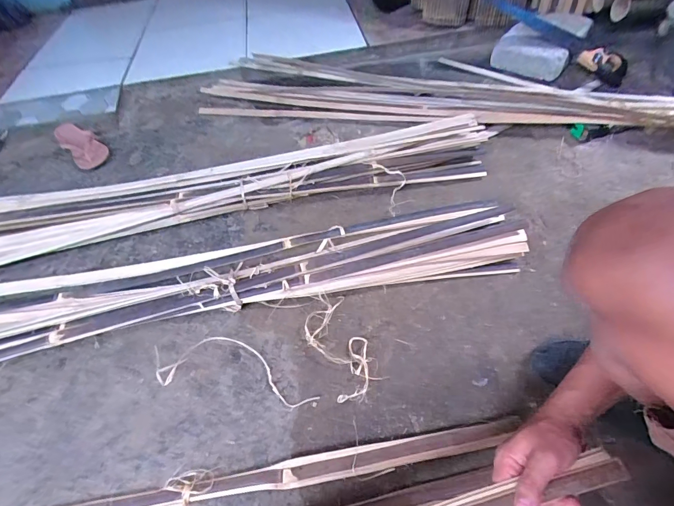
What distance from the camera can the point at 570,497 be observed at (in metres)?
0.36

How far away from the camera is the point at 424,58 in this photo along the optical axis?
1.28m

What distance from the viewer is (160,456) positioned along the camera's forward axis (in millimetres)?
551

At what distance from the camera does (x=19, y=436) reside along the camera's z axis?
582 millimetres

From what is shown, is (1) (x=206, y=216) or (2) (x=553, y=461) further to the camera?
(1) (x=206, y=216)

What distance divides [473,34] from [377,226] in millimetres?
999

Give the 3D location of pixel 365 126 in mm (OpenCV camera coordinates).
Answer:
(81, -359, 1030)

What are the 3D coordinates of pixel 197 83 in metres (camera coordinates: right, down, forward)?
(-0.433, -0.525, 1.128)

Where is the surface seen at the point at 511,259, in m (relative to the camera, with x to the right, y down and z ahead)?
(0.334, 0.013, 0.695)

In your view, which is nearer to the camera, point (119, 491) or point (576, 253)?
point (576, 253)

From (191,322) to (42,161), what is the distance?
74.4cm

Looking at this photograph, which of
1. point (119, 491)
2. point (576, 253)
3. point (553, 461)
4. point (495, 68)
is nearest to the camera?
point (576, 253)

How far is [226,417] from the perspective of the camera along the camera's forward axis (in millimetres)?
577

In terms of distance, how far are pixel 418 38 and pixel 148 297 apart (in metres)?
1.21

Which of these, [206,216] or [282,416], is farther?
[206,216]

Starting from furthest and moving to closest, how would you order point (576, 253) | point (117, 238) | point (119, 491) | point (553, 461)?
point (117, 238) → point (119, 491) → point (553, 461) → point (576, 253)

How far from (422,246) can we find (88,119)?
3.621 ft

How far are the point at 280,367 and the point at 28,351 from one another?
452 mm

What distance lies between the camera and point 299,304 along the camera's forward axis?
69.3cm

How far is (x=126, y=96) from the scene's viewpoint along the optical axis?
1.15 meters

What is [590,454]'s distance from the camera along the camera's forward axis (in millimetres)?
385

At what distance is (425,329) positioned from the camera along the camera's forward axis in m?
0.64

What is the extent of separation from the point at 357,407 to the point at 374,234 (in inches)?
12.66
